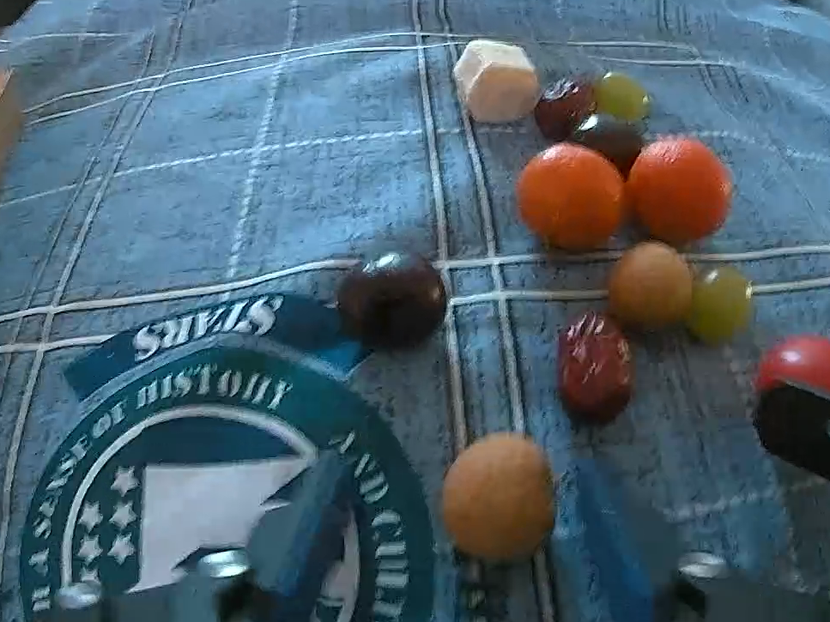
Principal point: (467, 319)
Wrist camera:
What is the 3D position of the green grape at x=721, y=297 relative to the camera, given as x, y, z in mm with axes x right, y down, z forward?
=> (74, -8, 141)
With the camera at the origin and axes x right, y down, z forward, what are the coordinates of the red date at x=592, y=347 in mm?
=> (32, 5, 131)
